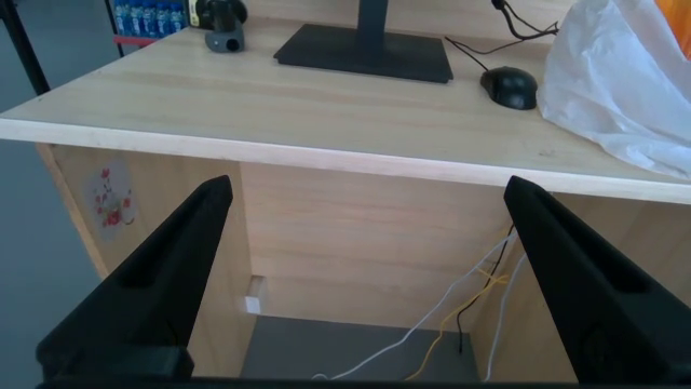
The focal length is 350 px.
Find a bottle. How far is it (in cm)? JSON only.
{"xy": [159, 16], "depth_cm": 122.2}
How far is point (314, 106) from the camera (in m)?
0.345
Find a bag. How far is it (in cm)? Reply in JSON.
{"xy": [615, 88], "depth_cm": 30.8}
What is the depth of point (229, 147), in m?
0.287
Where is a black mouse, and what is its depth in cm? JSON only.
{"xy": [510, 84], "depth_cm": 38.6}
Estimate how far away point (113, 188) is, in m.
0.436
